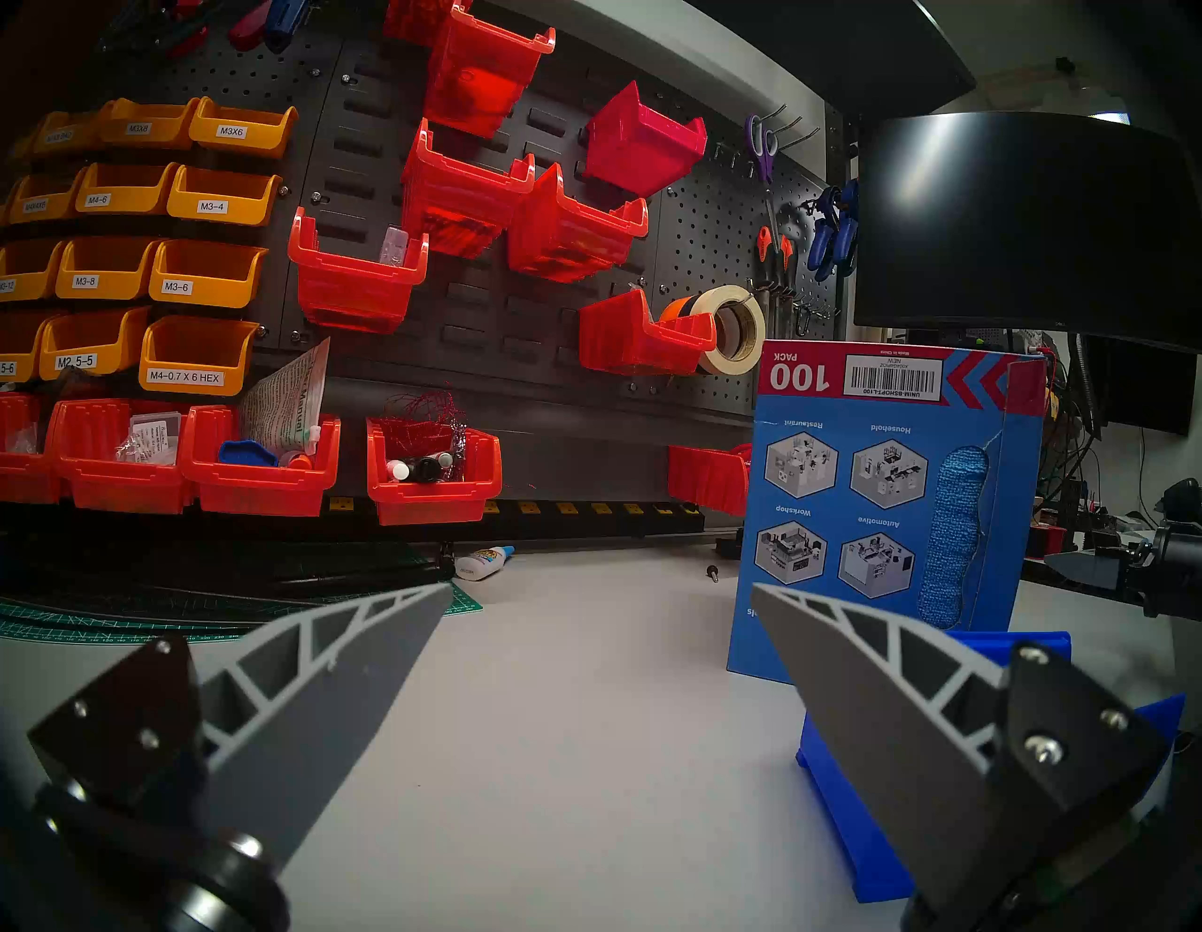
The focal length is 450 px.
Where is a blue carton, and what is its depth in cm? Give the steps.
Pixel: (895, 457)
Edges: (747, 501), (1028, 532)
Apparent size = √((1028 - 747)² + (532 - 501)²) = 283 px
Actual size ≈ 17.9 cm
Depth = focal length · actual size / apparent size = 450 · 17.9 / 283 = 28.5 cm
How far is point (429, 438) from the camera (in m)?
0.472
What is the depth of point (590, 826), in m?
0.174
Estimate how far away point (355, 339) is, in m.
0.468
